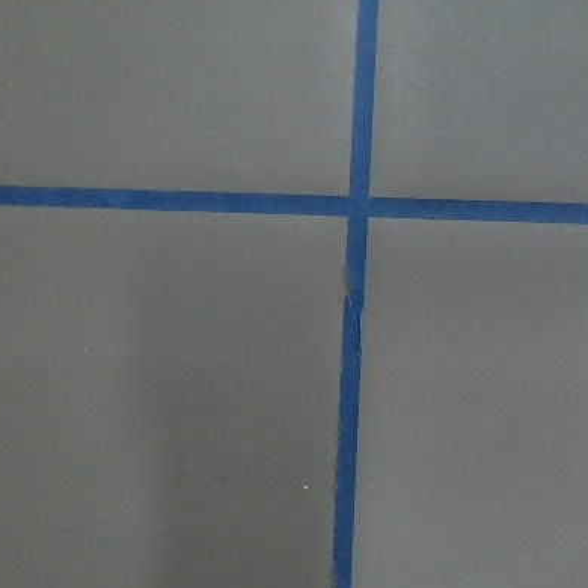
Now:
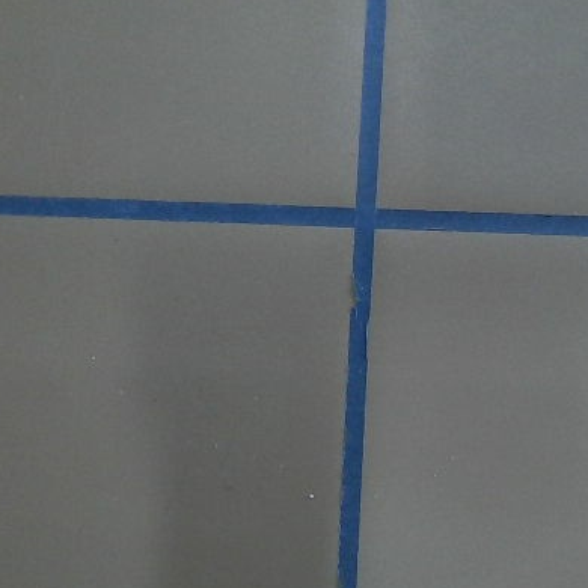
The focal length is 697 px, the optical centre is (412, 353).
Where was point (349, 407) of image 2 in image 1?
[343, 398]
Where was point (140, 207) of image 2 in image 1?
[132, 196]
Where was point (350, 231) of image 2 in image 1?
[343, 220]
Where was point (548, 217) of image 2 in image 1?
[543, 205]
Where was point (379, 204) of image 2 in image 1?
[372, 192]
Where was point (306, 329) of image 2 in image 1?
[300, 319]
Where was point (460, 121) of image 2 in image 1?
[454, 108]
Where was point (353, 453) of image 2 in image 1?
[347, 443]
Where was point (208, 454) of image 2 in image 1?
[202, 445]
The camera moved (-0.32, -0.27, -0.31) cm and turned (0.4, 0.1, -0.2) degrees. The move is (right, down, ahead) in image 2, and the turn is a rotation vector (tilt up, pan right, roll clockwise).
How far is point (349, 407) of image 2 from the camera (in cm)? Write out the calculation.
Same point in image 1: (343, 398)
Lens distortion: small
Corrected for the turn = (343, 398) rotated by (-0.4, -0.1, 0.2) degrees = (342, 403)
Shift in x = 342 - 349 = -7 px, too small to triangulate
Estimated depth ~ 35.2 cm
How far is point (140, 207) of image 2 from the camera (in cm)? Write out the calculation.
Same point in image 1: (132, 196)
Lens distortion: small
Corrected for the turn = (132, 196) rotated by (-0.4, -0.1, 0.2) degrees = (132, 200)
Shift in x = 132 - 140 = -8 px, too small to triangulate
Estimated depth ~ 35.4 cm
